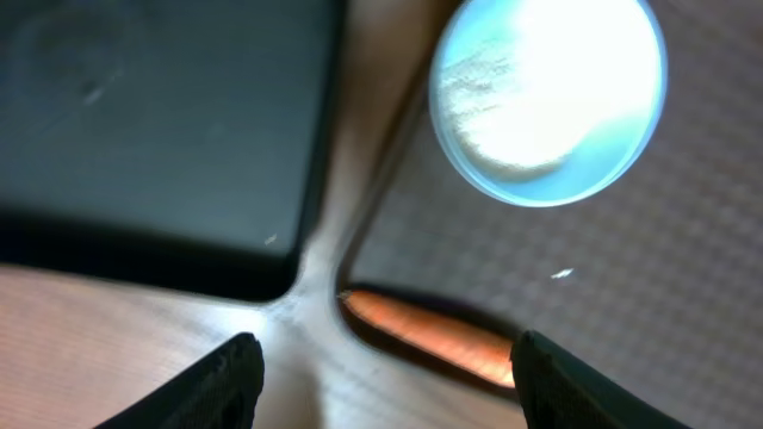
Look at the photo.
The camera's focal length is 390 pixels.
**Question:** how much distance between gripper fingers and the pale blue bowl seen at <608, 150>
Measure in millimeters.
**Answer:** about 188mm

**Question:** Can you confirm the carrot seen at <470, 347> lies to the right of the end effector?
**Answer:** yes

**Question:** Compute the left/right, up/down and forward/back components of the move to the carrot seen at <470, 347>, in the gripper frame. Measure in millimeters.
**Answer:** 54mm right / 108mm down / 109mm forward

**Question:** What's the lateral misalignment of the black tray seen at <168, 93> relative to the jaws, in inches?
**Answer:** 4.8in left

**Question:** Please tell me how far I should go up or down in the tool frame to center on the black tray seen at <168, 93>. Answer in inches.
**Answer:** 1.5in up

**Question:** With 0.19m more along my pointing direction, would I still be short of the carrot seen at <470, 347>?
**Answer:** no

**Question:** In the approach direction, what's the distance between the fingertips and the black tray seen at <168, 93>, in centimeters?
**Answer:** about 15.4cm

